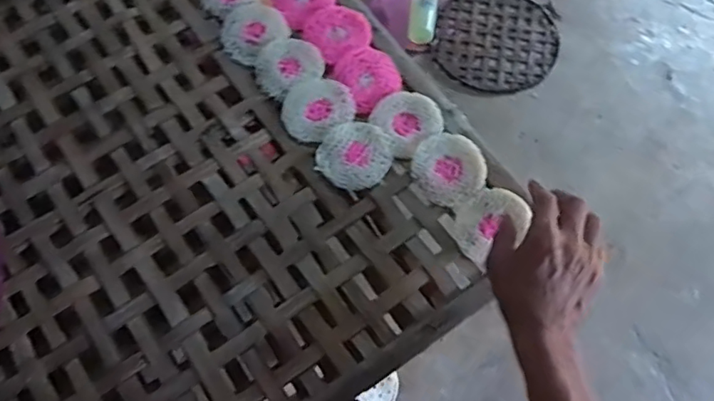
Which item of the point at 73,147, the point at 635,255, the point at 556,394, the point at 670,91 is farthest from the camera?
the point at 670,91

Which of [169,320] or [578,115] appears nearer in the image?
[169,320]

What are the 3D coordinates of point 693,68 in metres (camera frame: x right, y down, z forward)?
(1.025, -0.405, 1.730)

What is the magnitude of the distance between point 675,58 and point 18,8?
1769 mm

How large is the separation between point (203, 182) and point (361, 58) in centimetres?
22.6

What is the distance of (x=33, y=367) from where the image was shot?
0.53m

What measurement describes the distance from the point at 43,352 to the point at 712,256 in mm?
1582

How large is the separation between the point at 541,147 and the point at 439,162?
110.5 centimetres

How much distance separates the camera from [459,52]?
1716 millimetres

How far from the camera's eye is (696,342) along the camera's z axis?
1.46m

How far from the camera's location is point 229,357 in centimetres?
54.1

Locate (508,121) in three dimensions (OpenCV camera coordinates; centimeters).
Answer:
(44.1, -23.2, 164.8)

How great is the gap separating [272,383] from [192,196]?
21.0 cm

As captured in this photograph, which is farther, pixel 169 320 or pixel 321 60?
pixel 321 60

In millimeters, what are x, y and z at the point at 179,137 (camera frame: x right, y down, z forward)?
(-197, -69, 613)

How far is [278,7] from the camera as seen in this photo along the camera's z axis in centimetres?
65.6

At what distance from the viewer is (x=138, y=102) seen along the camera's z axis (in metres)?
0.63

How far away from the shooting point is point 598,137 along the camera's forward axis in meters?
1.61

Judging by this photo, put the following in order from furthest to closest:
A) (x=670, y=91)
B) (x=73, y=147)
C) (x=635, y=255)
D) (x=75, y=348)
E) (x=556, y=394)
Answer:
(x=670, y=91)
(x=635, y=255)
(x=73, y=147)
(x=75, y=348)
(x=556, y=394)

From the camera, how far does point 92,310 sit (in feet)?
1.81

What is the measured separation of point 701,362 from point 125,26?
1.51 meters

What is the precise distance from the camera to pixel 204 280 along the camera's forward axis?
0.56m

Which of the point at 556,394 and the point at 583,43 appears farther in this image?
the point at 583,43
